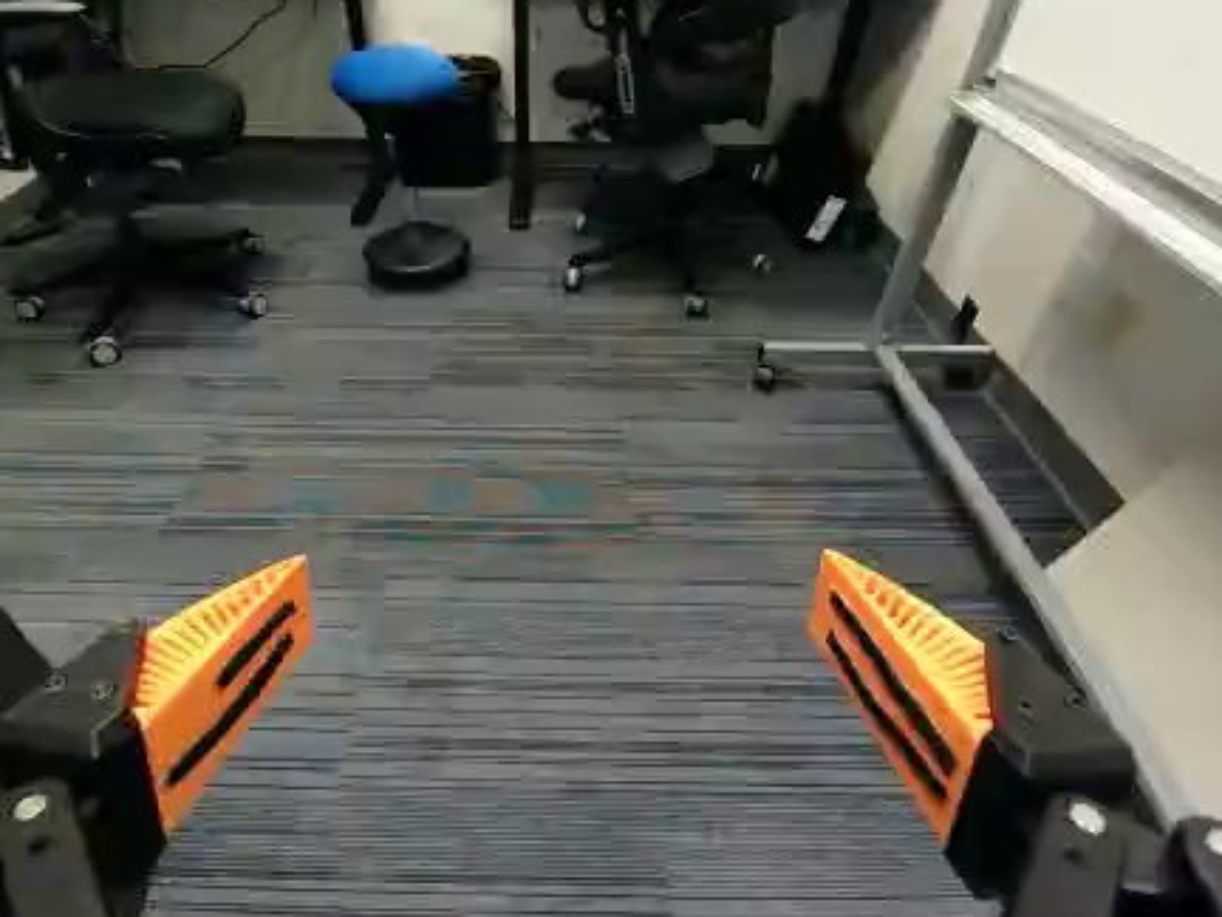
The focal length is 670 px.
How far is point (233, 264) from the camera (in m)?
2.041
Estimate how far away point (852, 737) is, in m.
0.974
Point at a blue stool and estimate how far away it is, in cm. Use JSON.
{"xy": [391, 86], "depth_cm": 158.7}
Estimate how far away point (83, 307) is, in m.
1.855
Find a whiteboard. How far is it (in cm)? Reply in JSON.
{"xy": [1220, 7], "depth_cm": 74.7}
